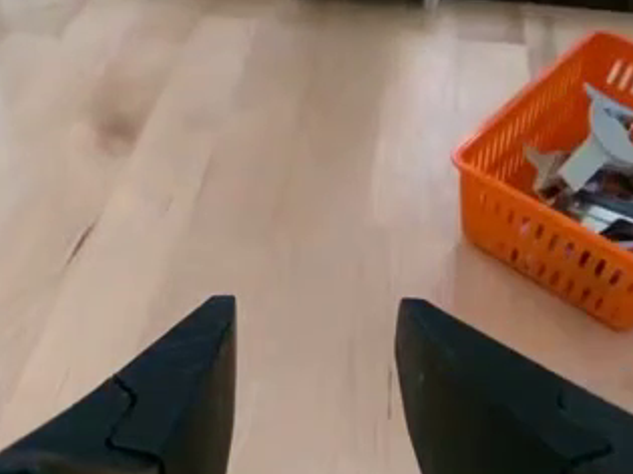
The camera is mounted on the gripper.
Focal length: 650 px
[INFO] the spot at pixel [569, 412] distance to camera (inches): 3
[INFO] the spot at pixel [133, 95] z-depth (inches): 16
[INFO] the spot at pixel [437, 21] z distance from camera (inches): 19
